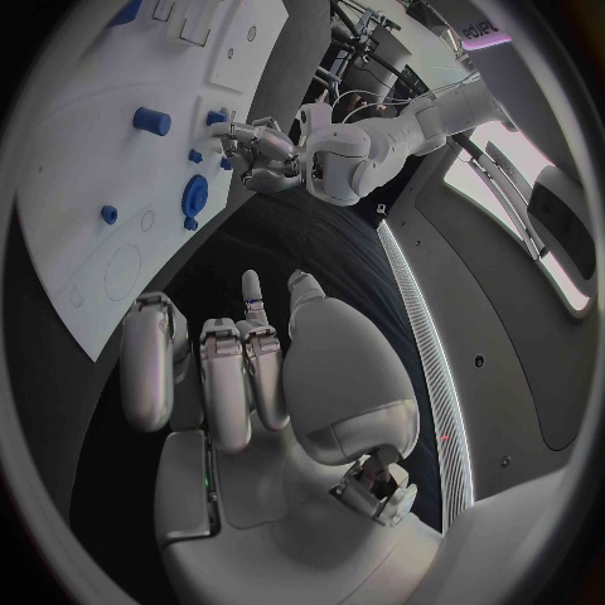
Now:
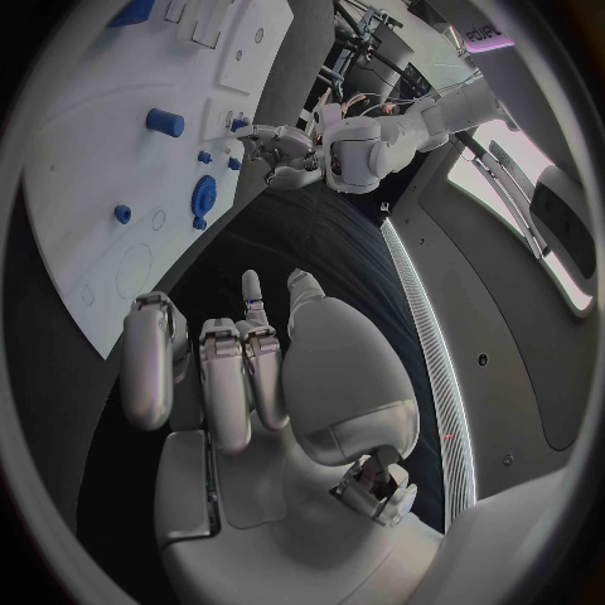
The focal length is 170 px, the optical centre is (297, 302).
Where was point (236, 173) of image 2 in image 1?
[229, 173]
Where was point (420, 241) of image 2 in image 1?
[416, 243]
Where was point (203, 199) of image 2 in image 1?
[194, 199]
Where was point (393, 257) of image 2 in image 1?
[390, 259]
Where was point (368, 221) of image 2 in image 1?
[365, 223]
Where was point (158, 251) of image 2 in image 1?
[147, 252]
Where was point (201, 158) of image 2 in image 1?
[191, 157]
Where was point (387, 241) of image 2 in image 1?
[383, 243]
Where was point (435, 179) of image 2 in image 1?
[432, 181]
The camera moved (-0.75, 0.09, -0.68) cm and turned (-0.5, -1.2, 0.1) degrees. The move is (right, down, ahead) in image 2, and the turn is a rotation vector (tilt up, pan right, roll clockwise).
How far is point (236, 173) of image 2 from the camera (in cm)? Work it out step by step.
In image 1: (229, 173)
Lens distortion: too large to triangulate
Estimated depth ≈ 32.2 cm
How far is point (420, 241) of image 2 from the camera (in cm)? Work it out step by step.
In image 1: (416, 243)
Lens distortion: too large to triangulate
Estimated depth ≈ 190.7 cm
